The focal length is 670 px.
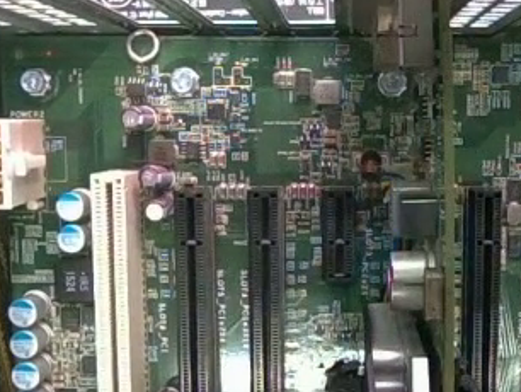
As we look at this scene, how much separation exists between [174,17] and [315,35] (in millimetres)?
39

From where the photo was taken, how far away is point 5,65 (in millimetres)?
199

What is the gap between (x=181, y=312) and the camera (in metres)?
0.198

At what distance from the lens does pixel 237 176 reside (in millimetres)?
194

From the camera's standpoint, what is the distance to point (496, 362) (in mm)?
187

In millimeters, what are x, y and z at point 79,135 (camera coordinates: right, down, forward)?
(-50, -17, 199)

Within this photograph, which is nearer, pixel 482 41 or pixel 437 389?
pixel 437 389

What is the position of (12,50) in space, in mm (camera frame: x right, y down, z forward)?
(-68, -41, 199)

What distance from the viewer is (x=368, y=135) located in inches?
7.43

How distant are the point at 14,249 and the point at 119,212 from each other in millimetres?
38

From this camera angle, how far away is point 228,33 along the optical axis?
0.624ft

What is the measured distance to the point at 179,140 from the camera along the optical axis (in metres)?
0.196

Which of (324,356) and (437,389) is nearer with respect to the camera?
(437,389)

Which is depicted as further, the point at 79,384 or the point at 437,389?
the point at 79,384

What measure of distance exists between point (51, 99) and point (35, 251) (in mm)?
44

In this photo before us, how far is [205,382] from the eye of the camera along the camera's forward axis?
200 millimetres

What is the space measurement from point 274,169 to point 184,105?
3.1 centimetres
